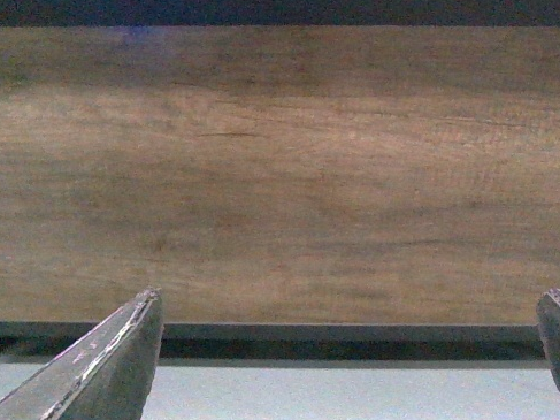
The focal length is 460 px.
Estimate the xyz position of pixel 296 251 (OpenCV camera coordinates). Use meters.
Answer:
(0.020, 0.049, 0.542)

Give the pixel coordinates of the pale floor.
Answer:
(321, 417)

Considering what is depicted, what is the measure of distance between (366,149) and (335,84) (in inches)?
2.94

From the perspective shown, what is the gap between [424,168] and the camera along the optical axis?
472mm

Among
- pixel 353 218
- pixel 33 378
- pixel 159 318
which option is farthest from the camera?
pixel 353 218

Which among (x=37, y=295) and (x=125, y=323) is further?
(x=37, y=295)

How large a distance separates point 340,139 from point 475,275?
0.246 m

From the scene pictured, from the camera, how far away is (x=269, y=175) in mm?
489

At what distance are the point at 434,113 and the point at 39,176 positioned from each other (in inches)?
16.48

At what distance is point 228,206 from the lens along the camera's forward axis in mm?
514

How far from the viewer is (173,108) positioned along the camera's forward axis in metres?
0.458

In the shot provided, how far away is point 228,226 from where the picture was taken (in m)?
0.527

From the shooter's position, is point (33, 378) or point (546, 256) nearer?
point (33, 378)

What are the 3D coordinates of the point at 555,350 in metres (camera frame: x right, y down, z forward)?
(0.057, 0.029, 0.090)

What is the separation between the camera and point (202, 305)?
1.982ft

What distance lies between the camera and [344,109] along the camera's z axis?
1.459ft

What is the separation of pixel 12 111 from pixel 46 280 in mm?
220

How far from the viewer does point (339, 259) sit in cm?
54.6
